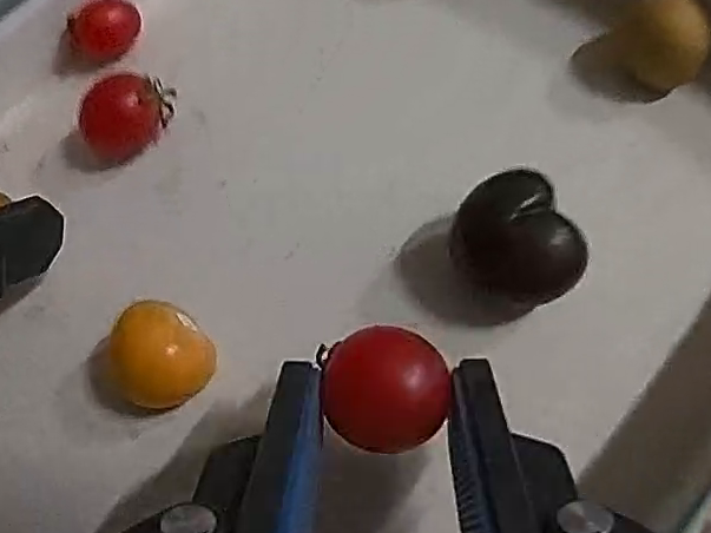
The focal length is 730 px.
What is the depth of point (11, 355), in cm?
15.7
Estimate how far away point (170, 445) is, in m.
0.14
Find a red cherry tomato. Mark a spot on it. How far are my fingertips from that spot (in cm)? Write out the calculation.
Where the fingertips would meet: pixel (386, 404), depth ≈ 12.9 cm
Red cherry tomato: pixel (382, 380), depth ≈ 11.3 cm
Ahead = object depth - fingertip depth = 11.3 - 12.9 = -1.6 cm
Right of the fingertips ≈ -0.1 cm
Down from the fingertips ≈ -0.9 cm
Straight-line distance = √(ahead² + right² + down²) = √((-1.6)² + (-0.1)² + (-0.9)²) = 1.8 cm
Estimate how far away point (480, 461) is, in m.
0.09
